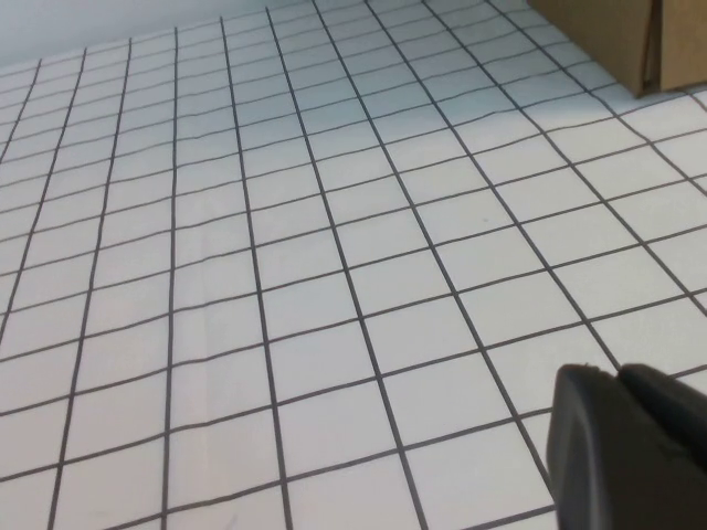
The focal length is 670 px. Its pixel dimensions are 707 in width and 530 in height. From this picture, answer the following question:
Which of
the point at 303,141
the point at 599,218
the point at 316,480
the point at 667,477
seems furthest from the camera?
the point at 303,141

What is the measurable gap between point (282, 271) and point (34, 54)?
0.496 meters

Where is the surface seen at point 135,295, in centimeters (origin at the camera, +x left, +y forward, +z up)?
(11.5, 36.6, -1.2)

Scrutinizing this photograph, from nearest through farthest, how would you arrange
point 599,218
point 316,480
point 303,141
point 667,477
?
point 667,477 → point 316,480 → point 599,218 → point 303,141

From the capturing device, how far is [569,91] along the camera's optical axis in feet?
1.493

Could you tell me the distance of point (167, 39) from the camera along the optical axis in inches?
26.44

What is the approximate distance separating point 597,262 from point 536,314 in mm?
46

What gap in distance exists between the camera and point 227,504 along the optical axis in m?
0.257

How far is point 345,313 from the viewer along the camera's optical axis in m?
0.327

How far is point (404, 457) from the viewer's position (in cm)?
26.0

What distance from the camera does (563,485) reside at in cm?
10.4

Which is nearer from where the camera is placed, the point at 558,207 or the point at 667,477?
the point at 667,477

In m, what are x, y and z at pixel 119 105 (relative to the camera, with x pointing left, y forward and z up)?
(0.190, 0.565, 0.142)

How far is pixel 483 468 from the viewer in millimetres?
250

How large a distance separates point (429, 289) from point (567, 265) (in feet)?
0.222

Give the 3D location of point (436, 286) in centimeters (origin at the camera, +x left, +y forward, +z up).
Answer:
(-4.5, 33.1, -0.6)

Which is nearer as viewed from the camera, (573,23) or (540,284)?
(540,284)

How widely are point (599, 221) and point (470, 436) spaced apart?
0.150 meters

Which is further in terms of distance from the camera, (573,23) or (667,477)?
(573,23)

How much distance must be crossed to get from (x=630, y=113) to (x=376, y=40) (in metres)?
0.242

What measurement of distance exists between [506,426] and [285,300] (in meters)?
0.130

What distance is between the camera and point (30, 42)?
2.263ft

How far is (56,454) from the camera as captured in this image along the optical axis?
29.1 cm
